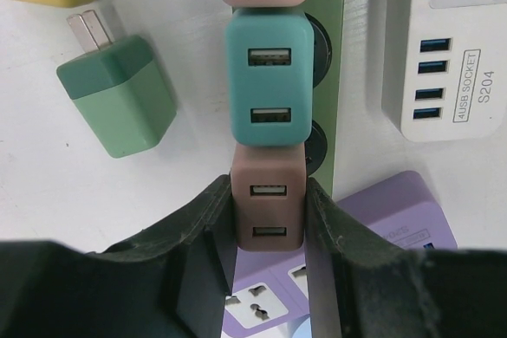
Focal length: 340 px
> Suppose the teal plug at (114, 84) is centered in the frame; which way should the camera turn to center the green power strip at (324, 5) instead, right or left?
right
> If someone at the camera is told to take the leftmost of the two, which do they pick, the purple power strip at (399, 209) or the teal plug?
the teal plug
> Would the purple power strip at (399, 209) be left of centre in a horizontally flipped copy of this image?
yes
